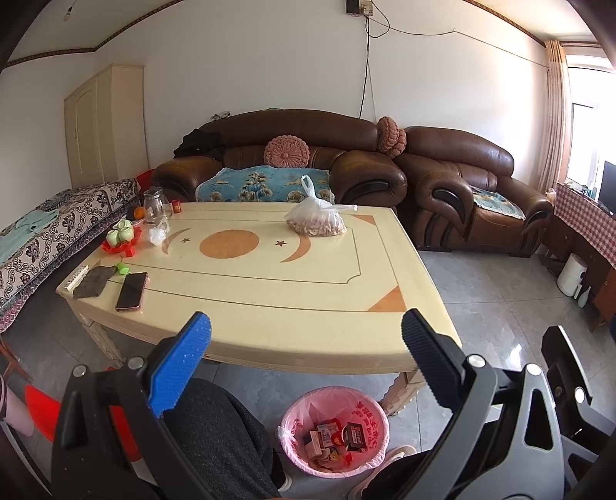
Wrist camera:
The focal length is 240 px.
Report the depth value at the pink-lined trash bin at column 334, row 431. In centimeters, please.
58 cm, roughly.
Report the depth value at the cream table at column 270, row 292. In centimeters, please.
57 cm, roughly.
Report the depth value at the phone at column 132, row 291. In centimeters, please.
51 cm, roughly.
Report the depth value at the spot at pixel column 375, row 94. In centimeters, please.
182 cm, roughly.
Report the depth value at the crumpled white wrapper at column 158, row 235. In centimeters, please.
74 cm, roughly.
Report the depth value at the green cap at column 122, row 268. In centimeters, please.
60 cm, roughly.
